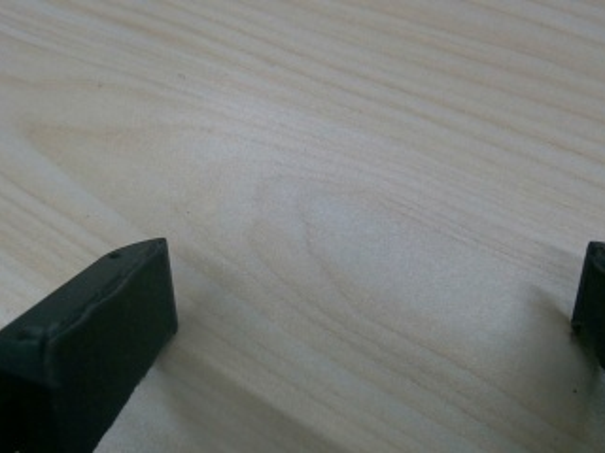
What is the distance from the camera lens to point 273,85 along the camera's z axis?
13.4 cm

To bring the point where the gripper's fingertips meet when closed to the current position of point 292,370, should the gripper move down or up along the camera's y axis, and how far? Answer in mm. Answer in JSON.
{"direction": "down", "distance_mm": 27}

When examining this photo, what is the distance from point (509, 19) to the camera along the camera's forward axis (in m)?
0.141

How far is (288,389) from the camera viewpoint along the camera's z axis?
0.307 ft

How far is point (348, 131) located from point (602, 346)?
8.4 centimetres

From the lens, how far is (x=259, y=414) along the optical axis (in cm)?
9.2

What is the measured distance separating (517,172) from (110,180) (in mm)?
117

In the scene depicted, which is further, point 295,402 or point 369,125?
point 369,125

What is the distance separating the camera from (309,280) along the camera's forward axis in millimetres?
105

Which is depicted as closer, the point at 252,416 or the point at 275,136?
the point at 252,416

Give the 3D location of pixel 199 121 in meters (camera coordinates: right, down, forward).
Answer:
(-0.031, -0.032, 0.130)

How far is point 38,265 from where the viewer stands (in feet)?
0.368

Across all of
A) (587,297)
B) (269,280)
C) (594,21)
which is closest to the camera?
(587,297)

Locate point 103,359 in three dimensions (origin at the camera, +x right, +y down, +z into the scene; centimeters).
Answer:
(-3.0, 2.0, 6.5)

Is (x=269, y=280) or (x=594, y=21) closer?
(x=269, y=280)

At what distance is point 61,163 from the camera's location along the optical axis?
12.6cm

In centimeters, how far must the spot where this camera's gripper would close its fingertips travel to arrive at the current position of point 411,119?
4.4

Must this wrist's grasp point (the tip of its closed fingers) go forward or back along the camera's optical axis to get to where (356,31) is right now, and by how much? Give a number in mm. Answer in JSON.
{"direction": "forward", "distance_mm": 33}

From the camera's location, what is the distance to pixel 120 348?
69 mm

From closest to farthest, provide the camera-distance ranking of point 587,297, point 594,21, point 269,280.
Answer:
point 587,297
point 269,280
point 594,21

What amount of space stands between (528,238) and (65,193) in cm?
12.9

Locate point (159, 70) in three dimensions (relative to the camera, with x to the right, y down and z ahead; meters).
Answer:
(-0.047, -0.052, 0.141)

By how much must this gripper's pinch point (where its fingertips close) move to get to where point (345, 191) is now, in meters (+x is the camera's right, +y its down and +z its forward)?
(-0.006, -0.016, 0.004)

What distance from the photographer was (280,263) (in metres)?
0.107

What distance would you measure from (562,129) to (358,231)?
0.237ft

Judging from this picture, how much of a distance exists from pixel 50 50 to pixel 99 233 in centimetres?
7.9
